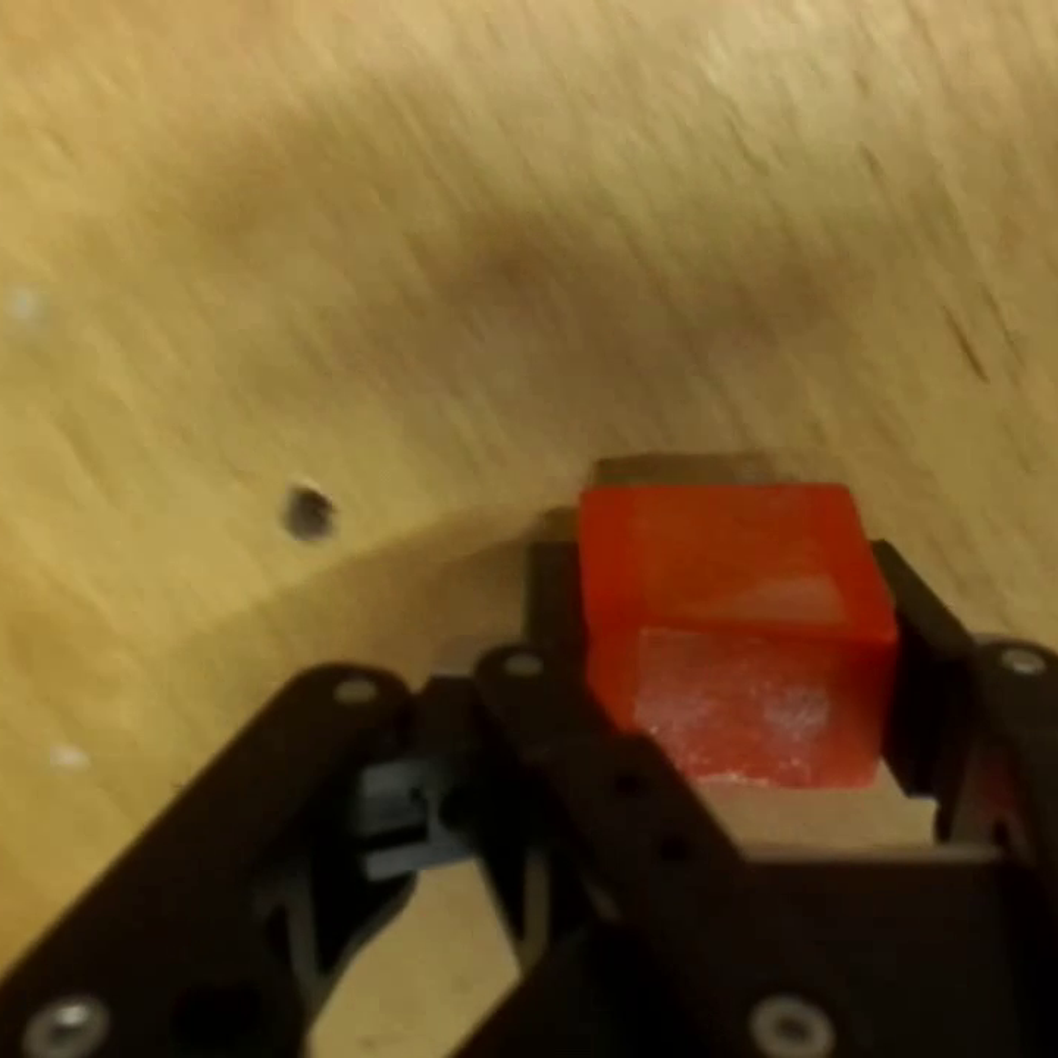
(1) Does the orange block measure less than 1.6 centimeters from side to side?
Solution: no
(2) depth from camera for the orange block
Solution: It's 14.0 centimeters away.
